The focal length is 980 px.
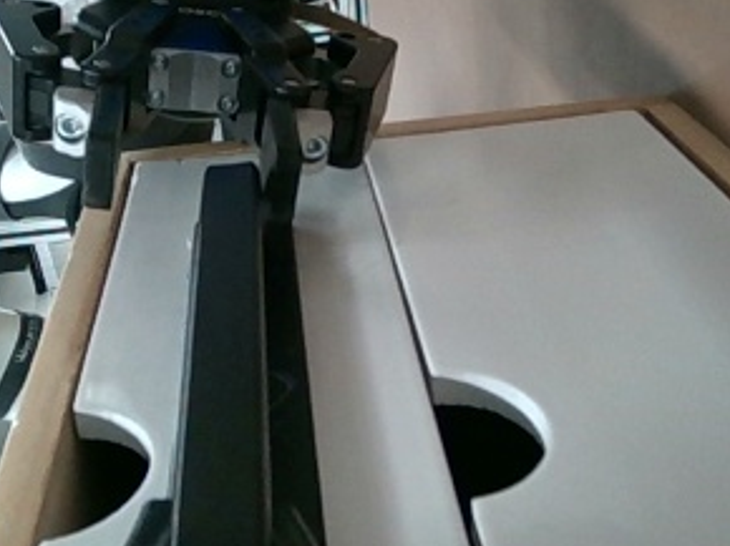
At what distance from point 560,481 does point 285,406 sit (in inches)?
2.17

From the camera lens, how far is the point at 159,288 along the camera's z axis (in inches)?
9.91

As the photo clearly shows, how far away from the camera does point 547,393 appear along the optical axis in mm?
210

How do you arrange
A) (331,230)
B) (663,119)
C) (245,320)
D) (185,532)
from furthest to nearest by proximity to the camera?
(663,119) > (331,230) > (245,320) > (185,532)

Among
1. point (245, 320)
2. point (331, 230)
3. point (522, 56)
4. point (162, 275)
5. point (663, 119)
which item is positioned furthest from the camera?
point (522, 56)

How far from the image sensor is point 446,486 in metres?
0.186

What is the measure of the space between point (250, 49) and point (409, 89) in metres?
0.762

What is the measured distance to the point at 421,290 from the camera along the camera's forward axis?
0.812ft

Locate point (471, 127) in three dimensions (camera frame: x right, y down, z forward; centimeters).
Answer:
(3.7, -5.2, 34.4)

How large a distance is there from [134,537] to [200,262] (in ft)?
0.235

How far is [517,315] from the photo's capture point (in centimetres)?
23.7

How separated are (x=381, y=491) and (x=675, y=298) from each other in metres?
0.097

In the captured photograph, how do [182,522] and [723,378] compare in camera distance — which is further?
[723,378]

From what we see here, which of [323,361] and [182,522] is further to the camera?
[323,361]

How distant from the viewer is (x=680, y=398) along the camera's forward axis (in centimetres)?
20.8

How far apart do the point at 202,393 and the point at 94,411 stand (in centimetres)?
5.5

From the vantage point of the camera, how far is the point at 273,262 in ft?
0.818

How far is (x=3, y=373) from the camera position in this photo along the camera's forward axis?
727 millimetres

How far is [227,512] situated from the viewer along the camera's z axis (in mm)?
141

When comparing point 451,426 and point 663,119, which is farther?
point 663,119

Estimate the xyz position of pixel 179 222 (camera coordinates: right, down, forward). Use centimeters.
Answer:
(-5.4, -1.5, 28.3)

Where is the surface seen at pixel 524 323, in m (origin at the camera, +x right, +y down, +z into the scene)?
(0.037, 0.011, 0.233)

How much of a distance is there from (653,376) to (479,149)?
0.130m
